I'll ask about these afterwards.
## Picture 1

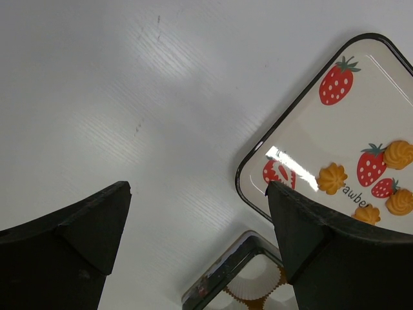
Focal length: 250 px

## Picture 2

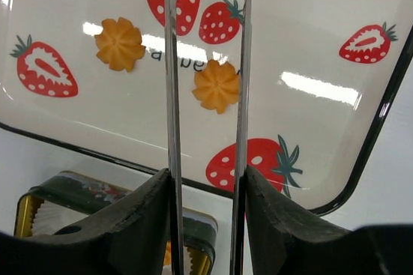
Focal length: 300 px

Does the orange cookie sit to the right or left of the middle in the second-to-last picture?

Right.

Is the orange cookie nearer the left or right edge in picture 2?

Left.

